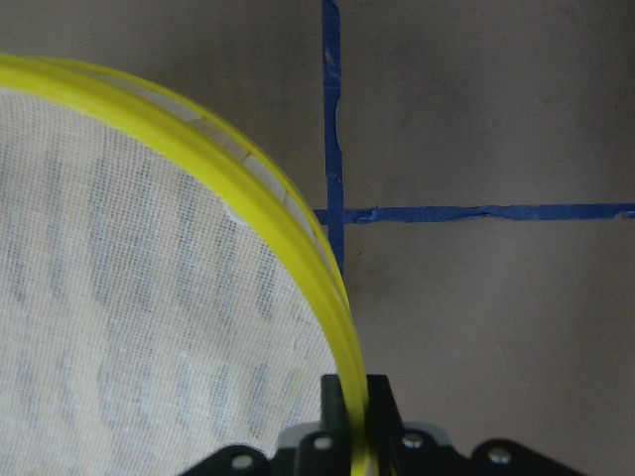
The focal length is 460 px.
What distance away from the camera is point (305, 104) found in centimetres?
26.8

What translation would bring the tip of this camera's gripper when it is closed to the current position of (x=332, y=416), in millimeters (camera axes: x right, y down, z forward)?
(-8, -8, -31)

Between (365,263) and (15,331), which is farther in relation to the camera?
(365,263)

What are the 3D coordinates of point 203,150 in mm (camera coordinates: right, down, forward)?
(-28, -21, 112)

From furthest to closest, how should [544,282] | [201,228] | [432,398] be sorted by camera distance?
[432,398], [544,282], [201,228]

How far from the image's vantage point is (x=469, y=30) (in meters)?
0.255

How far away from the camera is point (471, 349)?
12.25 inches

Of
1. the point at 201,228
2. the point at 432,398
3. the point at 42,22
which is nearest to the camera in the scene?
the point at 201,228

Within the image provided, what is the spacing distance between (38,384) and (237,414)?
0.072 metres

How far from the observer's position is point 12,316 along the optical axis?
15.7 centimetres

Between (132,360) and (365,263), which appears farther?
(365,263)

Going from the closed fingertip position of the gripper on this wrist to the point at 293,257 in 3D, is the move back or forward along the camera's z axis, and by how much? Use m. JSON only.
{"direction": "back", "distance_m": 0.042}

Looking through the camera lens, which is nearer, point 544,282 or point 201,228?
point 201,228

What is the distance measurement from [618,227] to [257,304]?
24.5 cm

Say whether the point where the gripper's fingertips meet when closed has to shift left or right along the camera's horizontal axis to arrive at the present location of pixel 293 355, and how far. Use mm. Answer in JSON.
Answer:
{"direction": "left", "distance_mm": 21}

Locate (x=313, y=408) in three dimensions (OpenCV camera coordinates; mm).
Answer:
(-2, 60, 164)

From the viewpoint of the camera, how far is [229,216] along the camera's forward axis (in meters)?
0.148

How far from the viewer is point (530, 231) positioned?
0.941 feet

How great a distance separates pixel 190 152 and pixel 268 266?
0.053 m

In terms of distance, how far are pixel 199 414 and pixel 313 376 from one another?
0.046m

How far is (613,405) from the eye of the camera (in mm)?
322

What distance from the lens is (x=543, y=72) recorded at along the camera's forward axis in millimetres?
260

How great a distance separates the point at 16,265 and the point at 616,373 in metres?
0.354

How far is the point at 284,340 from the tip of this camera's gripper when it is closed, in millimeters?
33

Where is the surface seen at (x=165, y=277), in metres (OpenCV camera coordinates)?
(-0.052, 0.013, 0.155)

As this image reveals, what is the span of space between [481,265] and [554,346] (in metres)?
0.079

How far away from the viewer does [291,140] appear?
0.898ft
